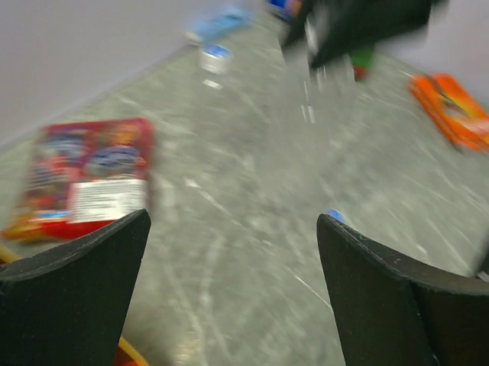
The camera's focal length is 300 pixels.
Question: What's the straight-line gap from fingertip to the red snack packet at x=87, y=175? [centimeters] Reply in plain English.
Answer: The gap between the jaw tips and the red snack packet at x=87, y=175 is about 37.1 centimeters.

